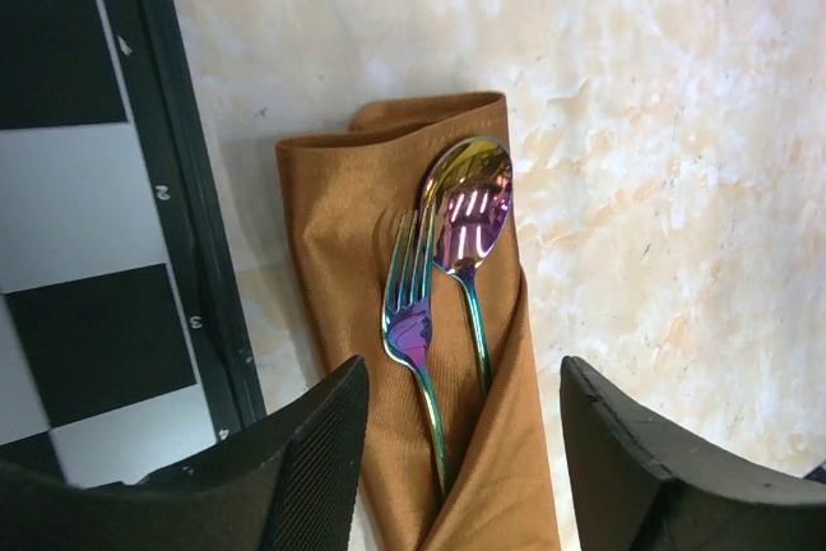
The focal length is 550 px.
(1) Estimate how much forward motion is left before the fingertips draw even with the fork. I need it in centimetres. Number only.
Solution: 4
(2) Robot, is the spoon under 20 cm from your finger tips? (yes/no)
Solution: yes
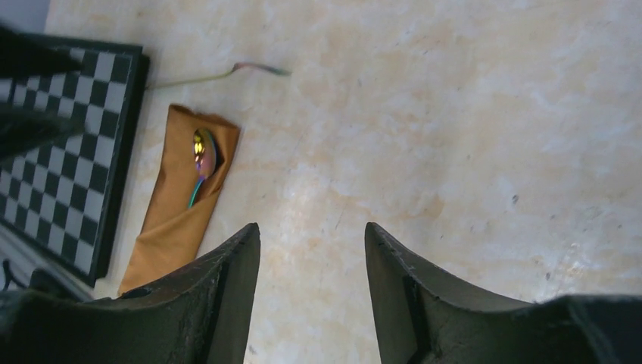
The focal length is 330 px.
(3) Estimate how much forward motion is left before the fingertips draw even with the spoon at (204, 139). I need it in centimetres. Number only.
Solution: 17
